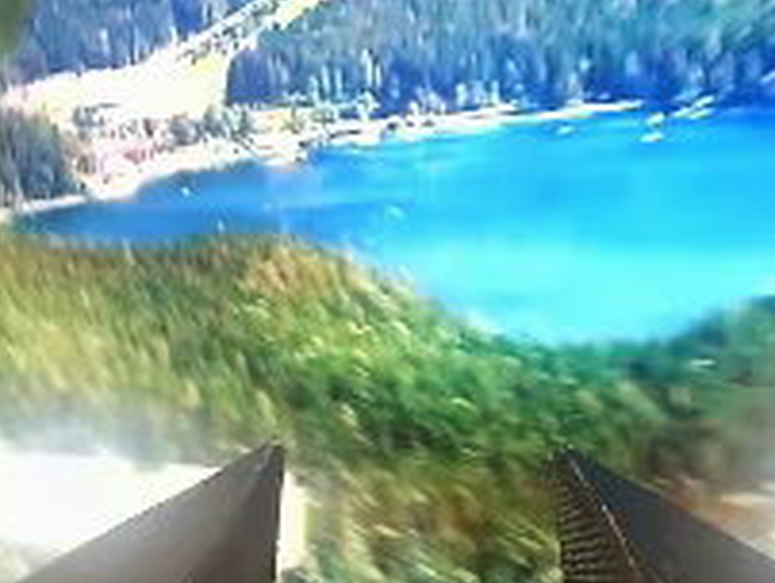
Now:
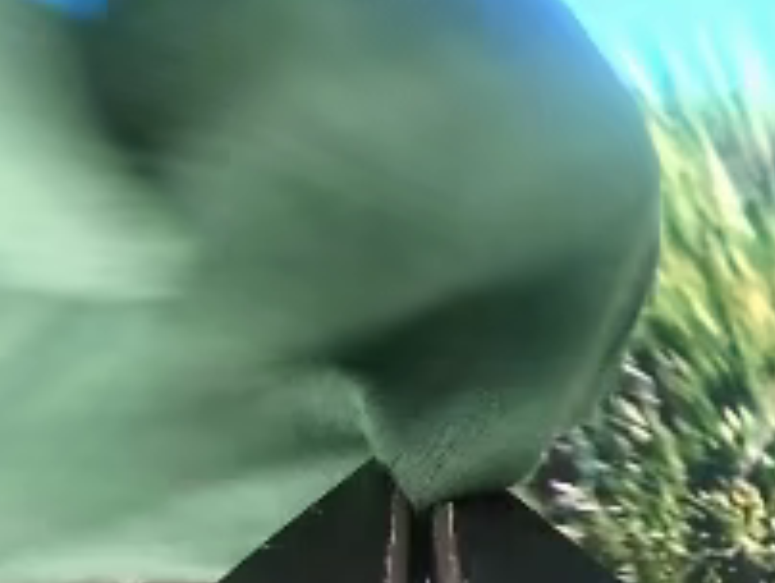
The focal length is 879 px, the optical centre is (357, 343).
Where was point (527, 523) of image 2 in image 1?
on the gripper
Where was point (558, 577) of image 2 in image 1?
on the gripper
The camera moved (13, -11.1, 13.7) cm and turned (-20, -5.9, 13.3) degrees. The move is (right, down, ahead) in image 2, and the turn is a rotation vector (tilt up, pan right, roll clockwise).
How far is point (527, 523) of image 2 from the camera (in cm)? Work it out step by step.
In image 1: it moves with the camera, so can't triangulate
Depth ≈ 12.9 cm
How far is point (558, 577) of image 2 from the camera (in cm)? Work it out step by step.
In image 1: it moves with the camera, so can't triangulate
Depth ≈ 11.1 cm
